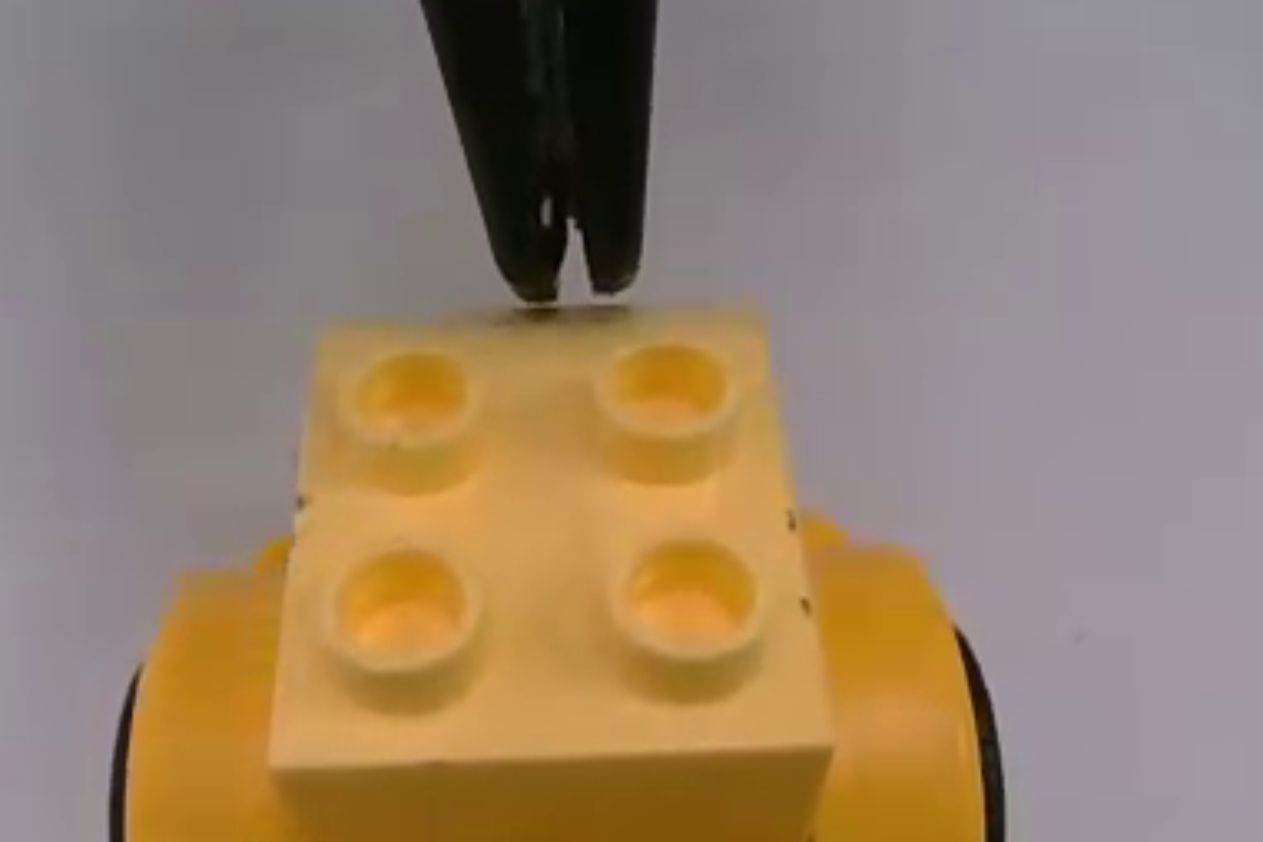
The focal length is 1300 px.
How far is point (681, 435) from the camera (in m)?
0.08
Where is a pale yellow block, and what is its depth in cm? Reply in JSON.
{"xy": [551, 568], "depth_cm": 8.2}
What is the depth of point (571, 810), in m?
0.08
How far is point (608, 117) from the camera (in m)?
0.09
